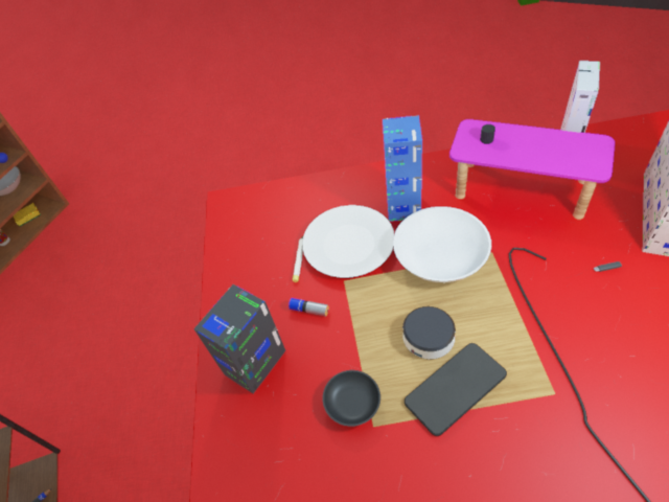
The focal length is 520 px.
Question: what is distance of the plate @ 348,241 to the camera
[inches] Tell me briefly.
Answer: The camera is 40.3 in from the plate @ 348,241.

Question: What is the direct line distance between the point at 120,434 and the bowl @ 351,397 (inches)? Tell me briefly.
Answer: Straight line: 47.3 in.

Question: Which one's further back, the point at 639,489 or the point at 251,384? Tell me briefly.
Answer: That's the point at 251,384.

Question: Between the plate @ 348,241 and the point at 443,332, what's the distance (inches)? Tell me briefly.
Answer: Looks like 11.0 in.

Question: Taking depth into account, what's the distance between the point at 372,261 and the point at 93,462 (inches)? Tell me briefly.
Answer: Best guess: 50.2 in.

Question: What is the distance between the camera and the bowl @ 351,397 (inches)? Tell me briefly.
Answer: Approximately 32.5 in.

